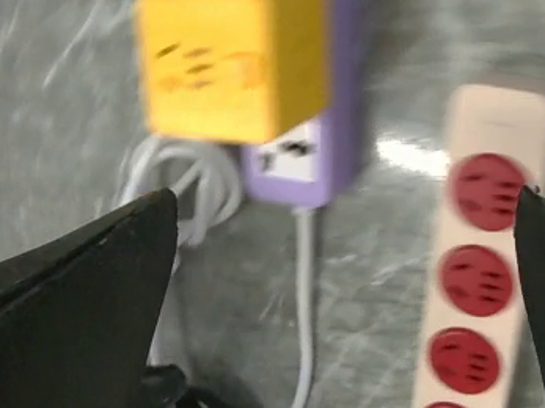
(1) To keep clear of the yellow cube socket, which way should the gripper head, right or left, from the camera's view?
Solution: right
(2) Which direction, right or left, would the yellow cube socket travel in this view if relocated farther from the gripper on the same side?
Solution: left
